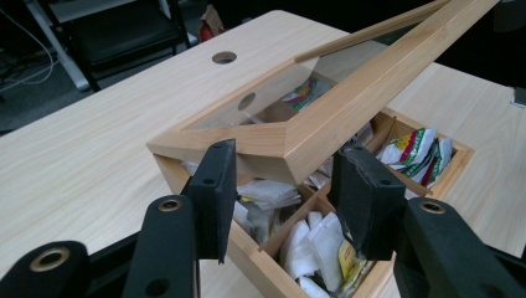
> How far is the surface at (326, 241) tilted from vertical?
about 51 deg
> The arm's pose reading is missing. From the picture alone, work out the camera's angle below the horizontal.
about 48 deg
